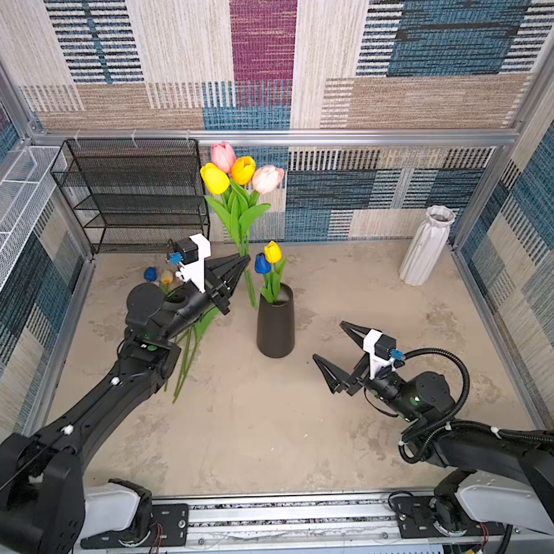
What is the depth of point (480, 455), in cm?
56.3
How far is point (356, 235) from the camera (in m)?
1.276
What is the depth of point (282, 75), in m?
0.873
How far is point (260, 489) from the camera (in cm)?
79.2
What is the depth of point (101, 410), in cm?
49.5
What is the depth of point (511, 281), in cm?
104.0
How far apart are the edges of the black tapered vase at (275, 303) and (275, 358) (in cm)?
17.0
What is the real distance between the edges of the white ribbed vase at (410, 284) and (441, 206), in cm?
23.6
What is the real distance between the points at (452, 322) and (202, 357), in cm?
68.4
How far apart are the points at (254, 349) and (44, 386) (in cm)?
54.8
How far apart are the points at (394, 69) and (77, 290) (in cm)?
104.7
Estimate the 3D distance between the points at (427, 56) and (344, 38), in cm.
19.5
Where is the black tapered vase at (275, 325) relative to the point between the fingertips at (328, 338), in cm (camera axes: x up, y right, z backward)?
1.0, -9.8, -15.4
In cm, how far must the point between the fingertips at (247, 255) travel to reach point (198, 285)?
11.1
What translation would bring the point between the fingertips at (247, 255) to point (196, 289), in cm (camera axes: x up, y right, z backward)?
-5.9, -8.4, 4.5
